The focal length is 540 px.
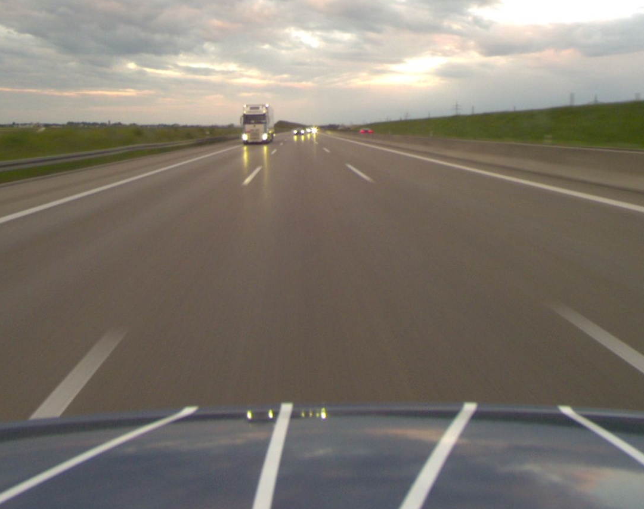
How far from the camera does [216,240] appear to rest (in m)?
8.20

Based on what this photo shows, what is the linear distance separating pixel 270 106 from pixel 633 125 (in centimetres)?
3359

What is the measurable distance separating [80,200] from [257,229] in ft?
20.9

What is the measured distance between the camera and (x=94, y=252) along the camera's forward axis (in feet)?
24.7

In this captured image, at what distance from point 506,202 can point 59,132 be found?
25.2 metres

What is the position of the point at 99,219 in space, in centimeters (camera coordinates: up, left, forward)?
(70, 436, 1038)

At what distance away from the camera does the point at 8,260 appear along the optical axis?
7.15m

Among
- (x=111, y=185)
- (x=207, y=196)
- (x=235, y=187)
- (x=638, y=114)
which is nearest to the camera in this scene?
(x=207, y=196)

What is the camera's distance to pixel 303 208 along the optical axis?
11118mm

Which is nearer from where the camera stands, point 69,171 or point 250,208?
point 250,208

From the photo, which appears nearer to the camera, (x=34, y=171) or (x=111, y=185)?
(x=111, y=185)

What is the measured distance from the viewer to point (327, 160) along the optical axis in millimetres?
26128

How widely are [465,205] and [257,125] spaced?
42.9 m

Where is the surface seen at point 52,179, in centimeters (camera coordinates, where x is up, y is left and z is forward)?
(262, 961, 1853)

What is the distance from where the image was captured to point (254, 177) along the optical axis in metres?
17.7

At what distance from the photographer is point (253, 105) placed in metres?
52.6

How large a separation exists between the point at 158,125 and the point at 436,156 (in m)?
29.3

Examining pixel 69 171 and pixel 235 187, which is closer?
pixel 235 187

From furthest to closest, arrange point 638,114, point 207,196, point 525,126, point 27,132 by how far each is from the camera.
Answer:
point 525,126 → point 638,114 → point 27,132 → point 207,196

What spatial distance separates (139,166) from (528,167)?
16428mm

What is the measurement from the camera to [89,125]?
3002 cm

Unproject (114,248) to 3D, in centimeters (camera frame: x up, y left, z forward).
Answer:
(10, 300, 778)

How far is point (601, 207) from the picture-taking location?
10542 millimetres
